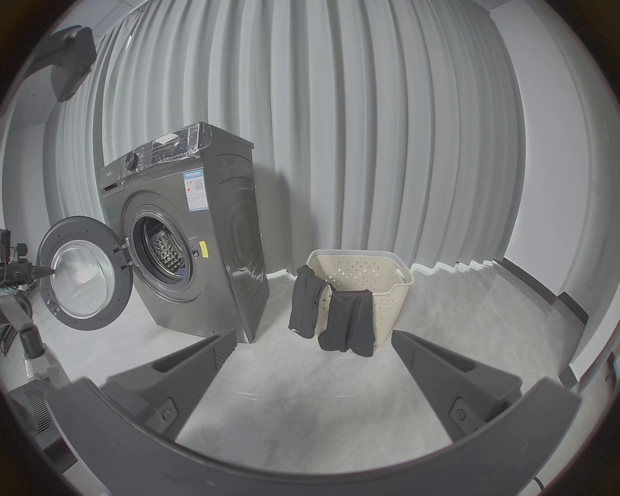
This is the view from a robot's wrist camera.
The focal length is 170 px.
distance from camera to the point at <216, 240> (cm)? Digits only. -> 45.6
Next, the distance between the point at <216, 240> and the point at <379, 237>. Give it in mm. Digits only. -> 965
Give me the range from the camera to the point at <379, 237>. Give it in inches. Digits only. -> 42.4
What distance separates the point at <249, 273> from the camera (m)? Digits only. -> 0.696
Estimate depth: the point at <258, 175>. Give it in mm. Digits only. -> 892
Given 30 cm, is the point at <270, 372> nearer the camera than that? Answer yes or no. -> no
